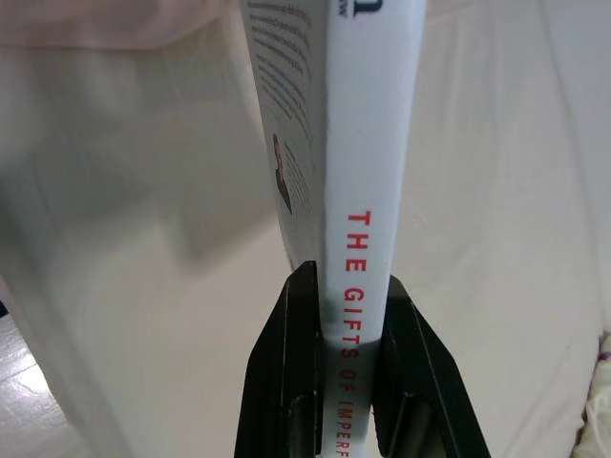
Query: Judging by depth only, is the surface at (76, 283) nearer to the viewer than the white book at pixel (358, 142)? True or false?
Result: false
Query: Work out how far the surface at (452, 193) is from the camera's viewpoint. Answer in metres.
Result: about 0.481 metres
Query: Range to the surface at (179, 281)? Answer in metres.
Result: about 0.278 metres
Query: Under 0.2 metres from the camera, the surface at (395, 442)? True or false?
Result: true
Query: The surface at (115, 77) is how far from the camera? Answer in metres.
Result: about 0.266 metres
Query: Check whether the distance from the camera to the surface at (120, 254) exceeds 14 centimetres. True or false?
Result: true
